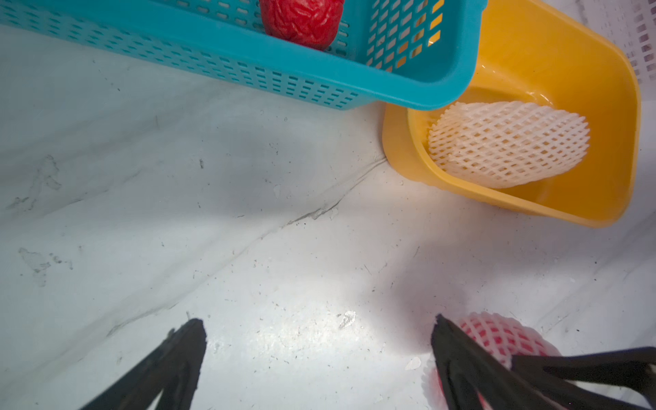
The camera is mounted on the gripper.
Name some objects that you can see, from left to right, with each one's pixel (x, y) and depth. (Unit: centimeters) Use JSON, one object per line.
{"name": "red fruit", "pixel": [313, 24], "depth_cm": 16.3}
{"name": "teal plastic basket", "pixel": [420, 54], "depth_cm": 14.9}
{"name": "white foam net", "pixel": [500, 145], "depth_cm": 20.0}

